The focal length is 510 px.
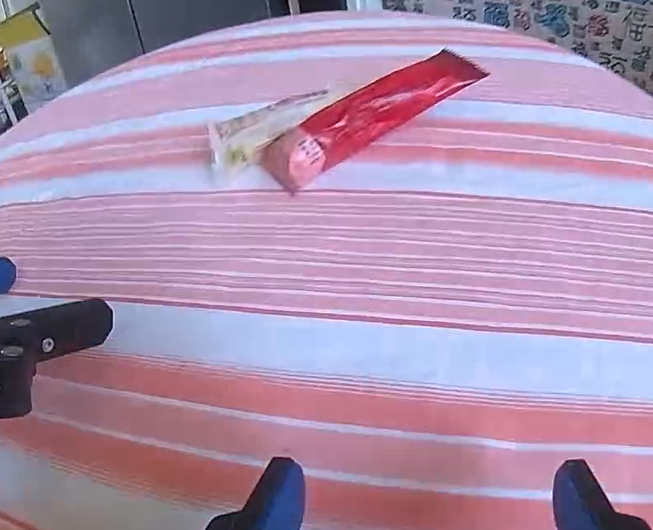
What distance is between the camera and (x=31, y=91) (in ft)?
5.04

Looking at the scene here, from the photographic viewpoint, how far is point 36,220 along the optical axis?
34.6 centimetres

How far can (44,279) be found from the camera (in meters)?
0.29

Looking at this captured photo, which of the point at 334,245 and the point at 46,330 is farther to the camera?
the point at 334,245

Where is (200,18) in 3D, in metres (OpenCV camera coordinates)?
(-0.298, -0.546, 1.024)

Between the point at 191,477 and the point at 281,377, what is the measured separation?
0.177ft

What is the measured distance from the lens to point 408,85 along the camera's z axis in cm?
28.2

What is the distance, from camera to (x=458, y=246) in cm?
23.7

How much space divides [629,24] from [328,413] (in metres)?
0.81

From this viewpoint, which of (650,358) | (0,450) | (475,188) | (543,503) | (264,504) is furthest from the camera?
(475,188)

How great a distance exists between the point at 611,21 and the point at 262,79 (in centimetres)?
61.0

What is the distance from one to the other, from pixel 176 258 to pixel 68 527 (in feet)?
0.49

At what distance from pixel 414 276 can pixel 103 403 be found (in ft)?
0.50

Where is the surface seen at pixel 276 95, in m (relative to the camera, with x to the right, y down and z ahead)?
(-0.044, -0.136, 0.396)

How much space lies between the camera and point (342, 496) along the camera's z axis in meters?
0.16

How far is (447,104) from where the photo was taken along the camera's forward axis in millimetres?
343

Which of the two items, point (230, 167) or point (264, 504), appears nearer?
point (264, 504)

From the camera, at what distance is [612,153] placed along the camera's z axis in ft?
0.90

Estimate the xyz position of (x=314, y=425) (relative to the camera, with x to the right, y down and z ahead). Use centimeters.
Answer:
(-0.6, 5.9, 18.3)

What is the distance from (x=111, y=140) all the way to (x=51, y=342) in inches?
10.42

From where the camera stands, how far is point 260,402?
19.5cm

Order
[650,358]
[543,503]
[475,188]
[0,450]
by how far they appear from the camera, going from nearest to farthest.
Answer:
[543,503]
[650,358]
[0,450]
[475,188]
